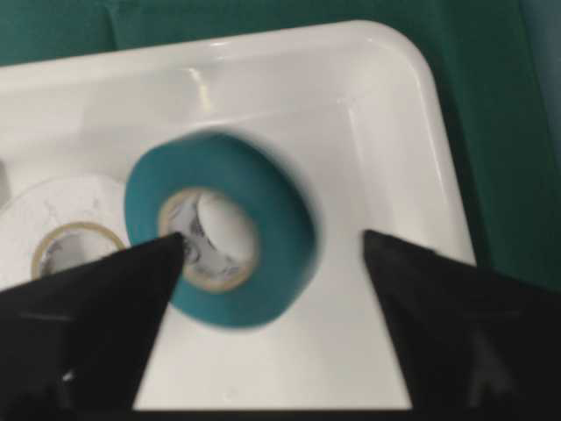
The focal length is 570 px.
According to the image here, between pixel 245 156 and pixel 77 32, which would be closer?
pixel 245 156

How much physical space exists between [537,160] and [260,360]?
17.7 centimetres

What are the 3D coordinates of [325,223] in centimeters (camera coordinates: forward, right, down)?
(27.4, 2.3, 0.2)

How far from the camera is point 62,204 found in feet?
0.730

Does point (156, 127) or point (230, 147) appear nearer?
point (230, 147)

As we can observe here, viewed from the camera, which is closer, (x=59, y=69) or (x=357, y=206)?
(x=59, y=69)

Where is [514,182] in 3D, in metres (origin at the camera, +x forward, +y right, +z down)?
(0.294, 0.123, -0.019)

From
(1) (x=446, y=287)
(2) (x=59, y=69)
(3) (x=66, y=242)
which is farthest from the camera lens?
(3) (x=66, y=242)

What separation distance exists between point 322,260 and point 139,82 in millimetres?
116

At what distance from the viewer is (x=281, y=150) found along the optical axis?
271 mm

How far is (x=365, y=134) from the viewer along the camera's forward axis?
27.5 centimetres

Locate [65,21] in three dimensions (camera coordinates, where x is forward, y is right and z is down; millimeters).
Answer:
(253, -94, -88)

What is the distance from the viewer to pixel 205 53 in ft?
0.742

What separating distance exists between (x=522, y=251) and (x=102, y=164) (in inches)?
8.35

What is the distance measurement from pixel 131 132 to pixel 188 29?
0.184 ft

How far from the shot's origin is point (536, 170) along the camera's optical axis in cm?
29.8

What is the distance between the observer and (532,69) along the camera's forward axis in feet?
0.989

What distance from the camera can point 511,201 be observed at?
11.56 inches

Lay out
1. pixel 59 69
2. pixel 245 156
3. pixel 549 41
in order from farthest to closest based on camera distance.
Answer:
pixel 549 41
pixel 59 69
pixel 245 156

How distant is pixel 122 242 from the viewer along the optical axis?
0.225m

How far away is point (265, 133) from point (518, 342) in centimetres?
20.2

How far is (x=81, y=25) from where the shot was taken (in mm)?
255
